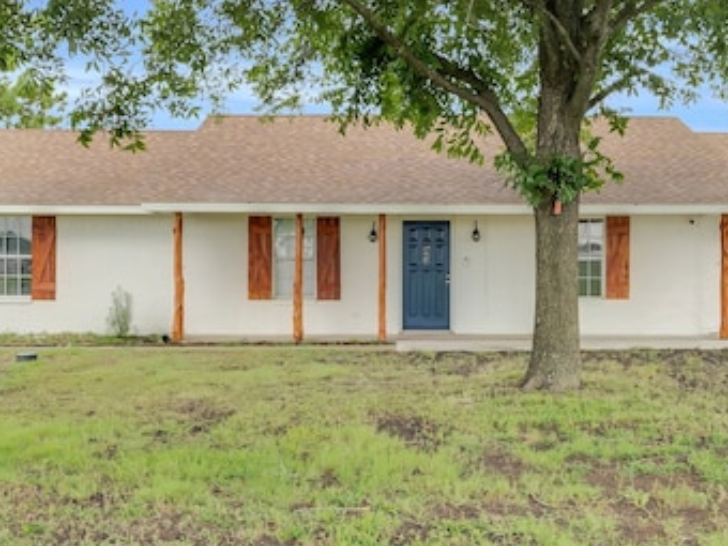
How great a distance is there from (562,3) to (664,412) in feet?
15.0

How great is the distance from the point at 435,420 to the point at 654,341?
7053 millimetres

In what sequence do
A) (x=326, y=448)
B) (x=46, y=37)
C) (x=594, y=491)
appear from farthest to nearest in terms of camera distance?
(x=46, y=37), (x=326, y=448), (x=594, y=491)

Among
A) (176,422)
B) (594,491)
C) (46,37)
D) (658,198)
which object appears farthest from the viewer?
(658,198)

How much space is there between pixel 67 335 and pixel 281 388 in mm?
6834

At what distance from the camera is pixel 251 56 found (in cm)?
1083

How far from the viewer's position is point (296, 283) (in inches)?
535

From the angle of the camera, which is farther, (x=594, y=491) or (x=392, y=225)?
(x=392, y=225)

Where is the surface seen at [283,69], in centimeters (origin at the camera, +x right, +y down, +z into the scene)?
(-108, -280, 1078)

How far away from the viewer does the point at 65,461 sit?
607cm

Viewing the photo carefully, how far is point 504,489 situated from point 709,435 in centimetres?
248

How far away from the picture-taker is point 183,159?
50.6 ft

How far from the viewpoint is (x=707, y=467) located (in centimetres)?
554

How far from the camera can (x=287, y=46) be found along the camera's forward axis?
10670 mm

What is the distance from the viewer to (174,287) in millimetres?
14132

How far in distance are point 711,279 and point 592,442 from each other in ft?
28.5

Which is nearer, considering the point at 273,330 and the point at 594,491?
the point at 594,491

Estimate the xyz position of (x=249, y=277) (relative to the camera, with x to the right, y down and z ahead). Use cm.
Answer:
(-203, 8, 1416)

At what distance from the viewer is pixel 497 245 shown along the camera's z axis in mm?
13857

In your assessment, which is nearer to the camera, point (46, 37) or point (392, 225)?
point (46, 37)

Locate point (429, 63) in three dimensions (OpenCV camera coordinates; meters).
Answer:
(0.77, -2.42, 8.88)

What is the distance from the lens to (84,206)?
548 inches

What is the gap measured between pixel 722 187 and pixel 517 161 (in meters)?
6.92
